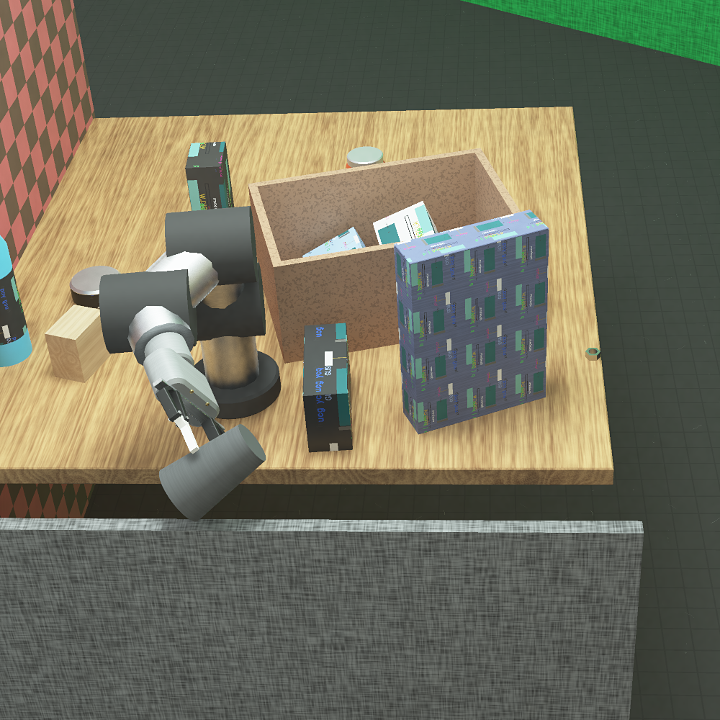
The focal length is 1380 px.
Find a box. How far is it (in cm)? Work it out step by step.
Position in the image: (327, 388)
Opposite edges: (303, 388), (350, 387)
Apparent span = √((350 − 303)² + (388 − 387)²) = 47 px
Physical span ≈ 6.4 cm
Distance from the camera = focal length × physical span / apparent span = 1380 × 6.4 / 47 = 187.9 cm
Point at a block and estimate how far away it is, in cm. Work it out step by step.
Position in the image: (77, 344)
Opposite edges: (67, 310), (87, 379)
Apparent span = √((87 − 67)² + (379 − 310)²) = 72 px
Physical span ≈ 10.9 cm
Distance from the camera = focal length × physical span / apparent span = 1380 × 10.9 / 72 = 208.9 cm
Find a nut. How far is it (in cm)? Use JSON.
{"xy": [592, 353], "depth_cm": 203.6}
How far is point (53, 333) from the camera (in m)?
2.030
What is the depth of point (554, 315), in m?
2.127
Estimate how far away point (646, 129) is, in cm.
392.2
